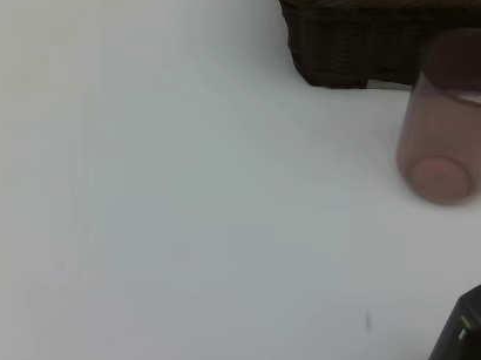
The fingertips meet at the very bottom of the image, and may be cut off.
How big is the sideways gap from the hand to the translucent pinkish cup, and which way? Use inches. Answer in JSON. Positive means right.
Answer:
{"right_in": 6.0}
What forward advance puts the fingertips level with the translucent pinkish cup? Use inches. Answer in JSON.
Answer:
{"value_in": 11.3}
